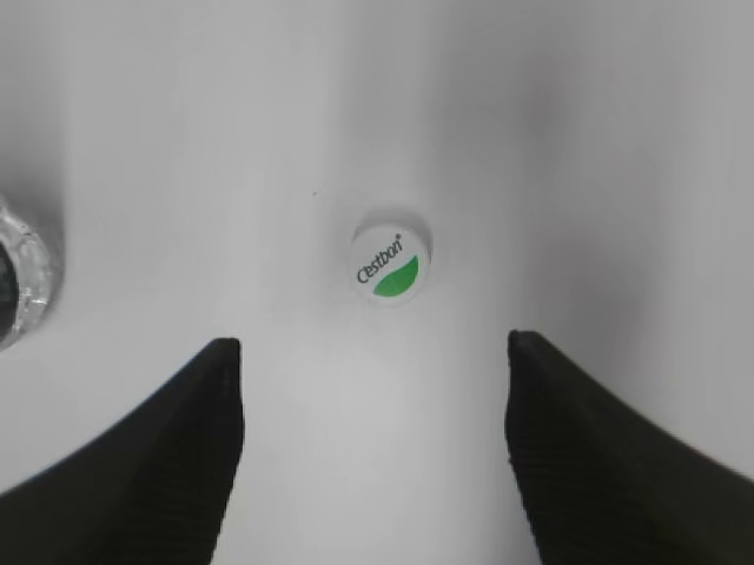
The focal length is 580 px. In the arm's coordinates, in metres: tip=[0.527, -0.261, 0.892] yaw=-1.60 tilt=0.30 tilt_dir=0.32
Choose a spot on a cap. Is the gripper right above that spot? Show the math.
Cap: at (392, 264)
Spot straight below the gripper: (394, 297)
Offset right in the picture ≈ 0.000 m
Offset up in the picture ≈ 0.012 m
Picture right, in the arm's axes = (cos(yaw), sin(yaw)) = (cos(-1.60), sin(-1.60)) = (-0.029, -1.000)
Picture up, in the arm's axes = (-sin(yaw), cos(yaw)) = (1.000, -0.029)
Move = offset right × picture right + offset up × picture up = 0.000 × (-0.029, -1.000) + 0.012 × (1.000, -0.029) = (0.012, 0.000) m
New position = tip + move = (0.527, -0.261) + (0.012, 0.000) = (0.539, -0.261) m
Length of the move = √(0.012² + 0.000²) = 0.012 m
Lined up (within 0.02 m)? 0.012 < 0.02, so yes
